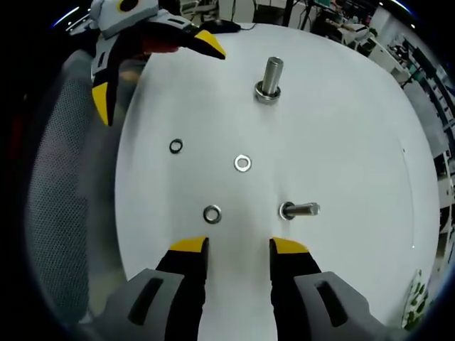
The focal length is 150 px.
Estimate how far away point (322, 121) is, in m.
0.182
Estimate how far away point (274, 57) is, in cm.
12.8
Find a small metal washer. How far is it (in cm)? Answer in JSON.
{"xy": [245, 168], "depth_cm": 16.1}
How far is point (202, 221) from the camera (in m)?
0.146
